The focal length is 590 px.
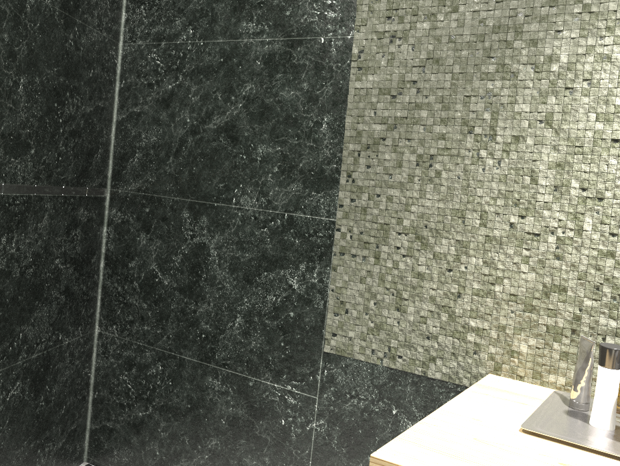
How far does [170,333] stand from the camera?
7.15 ft

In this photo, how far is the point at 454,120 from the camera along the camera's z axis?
155 centimetres

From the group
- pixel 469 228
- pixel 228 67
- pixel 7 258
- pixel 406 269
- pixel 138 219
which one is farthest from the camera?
pixel 138 219

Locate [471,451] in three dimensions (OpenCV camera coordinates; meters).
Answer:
(0.28, 0.39, 1.00)

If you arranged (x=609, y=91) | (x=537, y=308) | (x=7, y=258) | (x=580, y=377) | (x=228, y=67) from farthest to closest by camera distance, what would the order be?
1. (x=228, y=67)
2. (x=7, y=258)
3. (x=537, y=308)
4. (x=609, y=91)
5. (x=580, y=377)

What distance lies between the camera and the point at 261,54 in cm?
194

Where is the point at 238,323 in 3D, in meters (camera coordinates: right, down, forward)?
(-0.23, 0.30, 2.00)

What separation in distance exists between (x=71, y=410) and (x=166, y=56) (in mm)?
1343

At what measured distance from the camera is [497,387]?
1378 mm

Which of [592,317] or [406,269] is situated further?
[406,269]

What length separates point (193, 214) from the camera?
2.12 meters

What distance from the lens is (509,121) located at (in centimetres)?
147

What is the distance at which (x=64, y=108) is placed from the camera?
203 cm

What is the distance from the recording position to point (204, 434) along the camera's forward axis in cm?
208

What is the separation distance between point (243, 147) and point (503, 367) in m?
1.09

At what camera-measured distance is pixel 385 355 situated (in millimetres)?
1676

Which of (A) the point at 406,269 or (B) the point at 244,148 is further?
(B) the point at 244,148

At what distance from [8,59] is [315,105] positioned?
0.85m

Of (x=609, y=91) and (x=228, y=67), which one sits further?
(x=228, y=67)

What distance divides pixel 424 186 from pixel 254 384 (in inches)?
34.4

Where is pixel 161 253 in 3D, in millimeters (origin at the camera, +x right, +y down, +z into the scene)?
(-530, 72, 2207)

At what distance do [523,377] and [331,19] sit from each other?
1178mm

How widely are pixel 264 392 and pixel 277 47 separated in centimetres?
111
